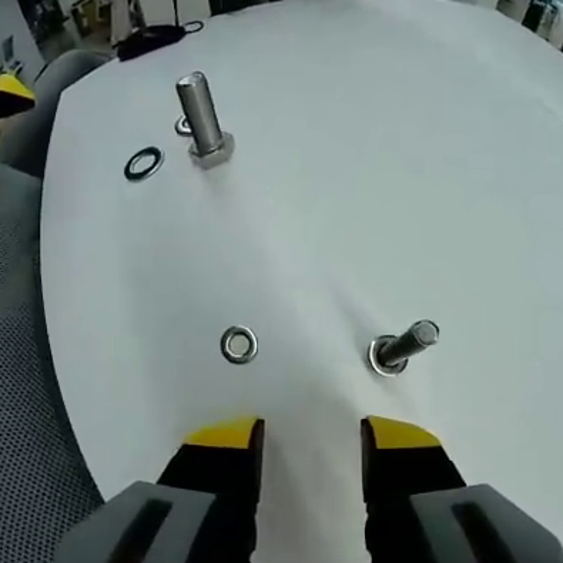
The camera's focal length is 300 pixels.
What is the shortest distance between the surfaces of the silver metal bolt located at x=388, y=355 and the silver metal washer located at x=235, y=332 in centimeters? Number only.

5.5

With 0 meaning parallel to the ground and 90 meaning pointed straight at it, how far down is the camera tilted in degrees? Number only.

67

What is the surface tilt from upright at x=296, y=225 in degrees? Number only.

90

